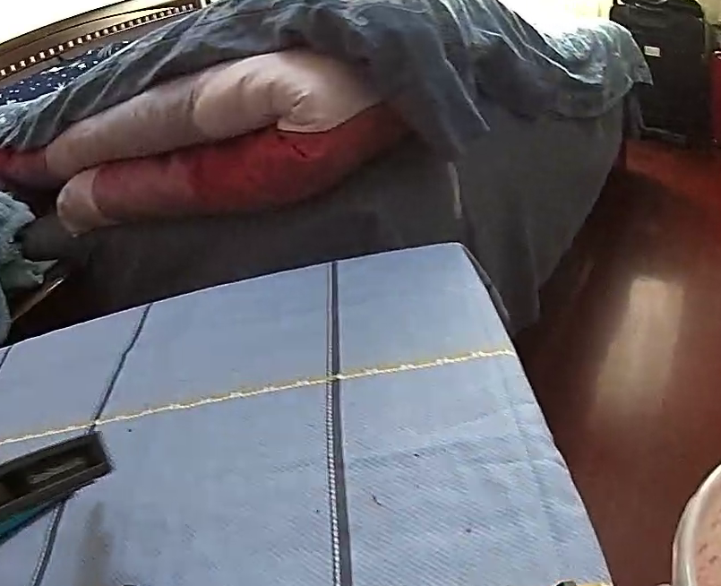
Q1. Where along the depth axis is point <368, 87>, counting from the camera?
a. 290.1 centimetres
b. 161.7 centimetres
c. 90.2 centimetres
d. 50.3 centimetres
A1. d

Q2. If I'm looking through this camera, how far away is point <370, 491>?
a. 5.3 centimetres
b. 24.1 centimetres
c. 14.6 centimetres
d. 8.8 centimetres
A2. b

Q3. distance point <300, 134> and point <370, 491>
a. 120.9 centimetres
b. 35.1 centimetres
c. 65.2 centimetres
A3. b

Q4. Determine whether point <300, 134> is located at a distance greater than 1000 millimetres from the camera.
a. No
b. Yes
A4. a

